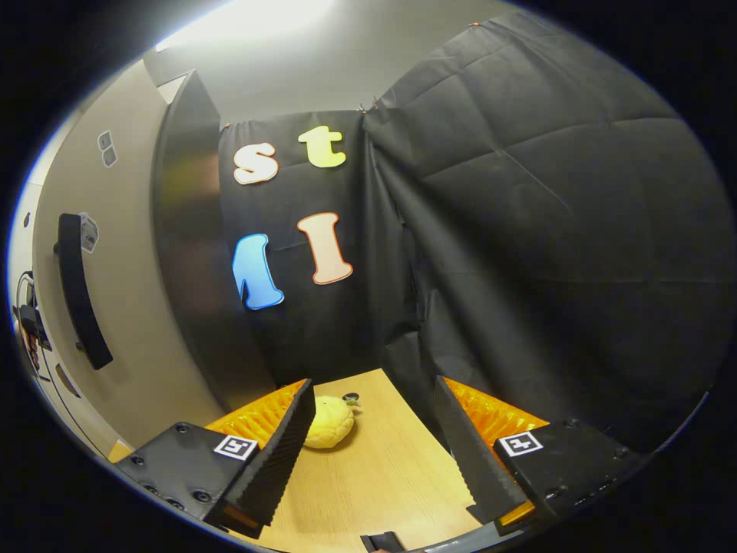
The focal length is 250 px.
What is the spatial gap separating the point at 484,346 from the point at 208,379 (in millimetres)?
693

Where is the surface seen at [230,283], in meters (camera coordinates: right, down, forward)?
(-0.333, 0.016, 0.527)

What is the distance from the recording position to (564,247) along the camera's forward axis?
0.386m

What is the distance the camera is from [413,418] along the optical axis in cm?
52.1

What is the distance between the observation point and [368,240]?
1.015 meters

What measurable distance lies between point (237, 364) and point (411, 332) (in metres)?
0.698

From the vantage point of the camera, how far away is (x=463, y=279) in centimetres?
69.7

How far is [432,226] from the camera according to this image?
781 mm

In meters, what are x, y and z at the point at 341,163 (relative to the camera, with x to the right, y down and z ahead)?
(-0.123, -0.576, 0.989)

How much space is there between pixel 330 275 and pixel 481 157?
2.320 feet

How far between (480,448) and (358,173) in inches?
44.39

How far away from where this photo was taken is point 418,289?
95.9cm

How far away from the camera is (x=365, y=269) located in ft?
3.332

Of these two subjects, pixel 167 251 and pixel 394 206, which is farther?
pixel 394 206

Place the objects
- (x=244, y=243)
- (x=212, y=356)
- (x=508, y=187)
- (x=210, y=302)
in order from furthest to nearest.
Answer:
(x=244, y=243) > (x=508, y=187) > (x=210, y=302) > (x=212, y=356)

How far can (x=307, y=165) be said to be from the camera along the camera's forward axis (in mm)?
935

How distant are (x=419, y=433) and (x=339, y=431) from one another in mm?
186

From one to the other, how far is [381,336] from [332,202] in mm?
664

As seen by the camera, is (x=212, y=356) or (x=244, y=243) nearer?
(x=212, y=356)

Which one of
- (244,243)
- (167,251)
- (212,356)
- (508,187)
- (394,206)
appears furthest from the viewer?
(394,206)

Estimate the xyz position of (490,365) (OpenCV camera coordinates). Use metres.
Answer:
(0.364, 0.299, 0.625)

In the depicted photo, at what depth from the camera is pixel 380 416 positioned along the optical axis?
557mm

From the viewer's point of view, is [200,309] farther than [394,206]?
No
